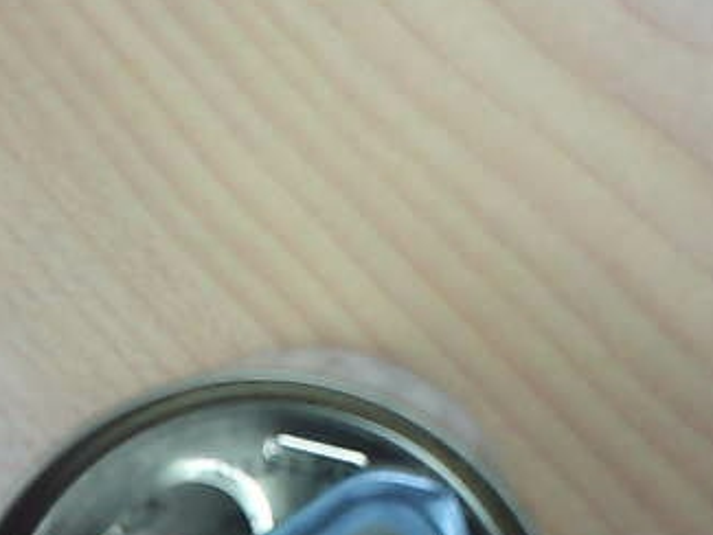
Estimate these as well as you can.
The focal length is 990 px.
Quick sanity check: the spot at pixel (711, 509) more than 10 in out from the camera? No.
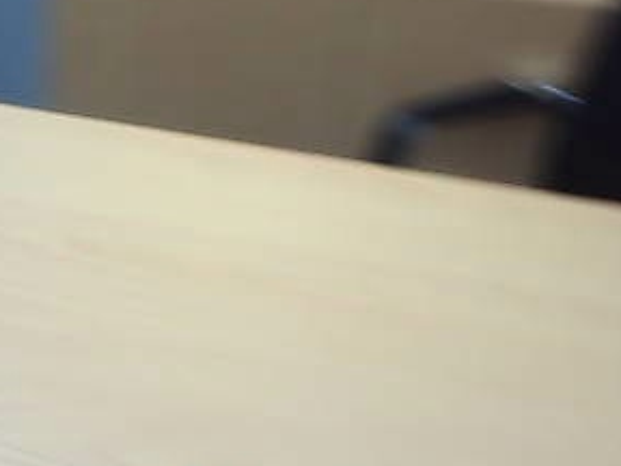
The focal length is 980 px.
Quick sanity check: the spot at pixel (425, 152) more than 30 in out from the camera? Yes.
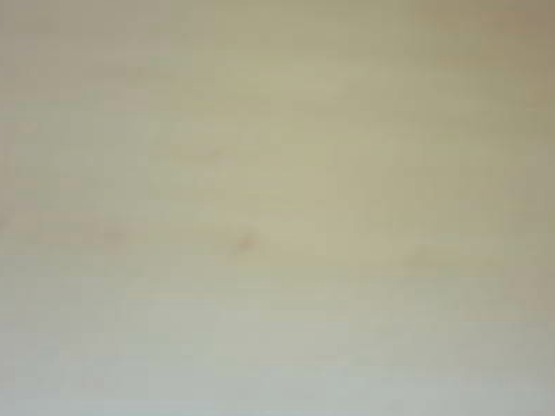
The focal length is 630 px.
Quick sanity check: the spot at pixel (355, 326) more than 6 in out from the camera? Yes.
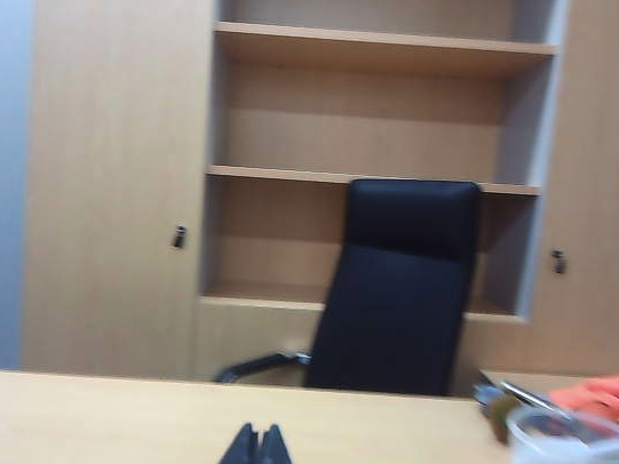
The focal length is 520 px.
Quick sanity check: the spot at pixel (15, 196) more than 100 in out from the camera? No.
